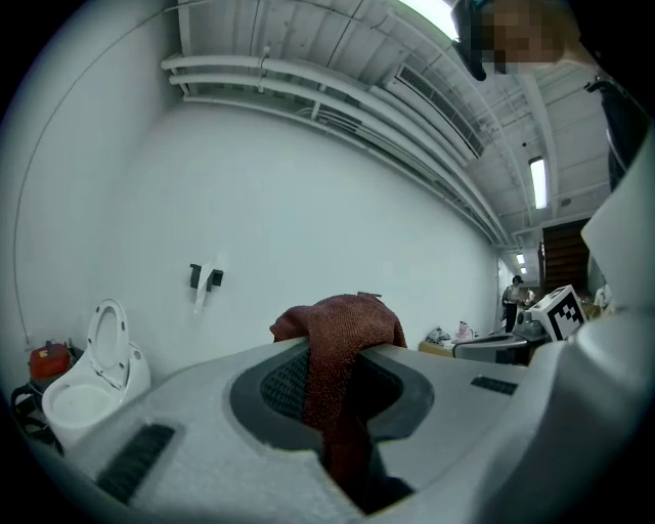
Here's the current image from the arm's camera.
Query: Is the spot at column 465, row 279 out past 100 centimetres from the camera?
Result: yep
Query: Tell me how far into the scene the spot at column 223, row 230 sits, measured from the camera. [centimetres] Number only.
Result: 89.3
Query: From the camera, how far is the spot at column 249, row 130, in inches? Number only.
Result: 39.6
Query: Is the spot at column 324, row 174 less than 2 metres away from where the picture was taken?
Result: yep
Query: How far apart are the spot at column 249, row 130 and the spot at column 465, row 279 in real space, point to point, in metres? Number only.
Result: 3.319
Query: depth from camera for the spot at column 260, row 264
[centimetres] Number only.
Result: 96.3
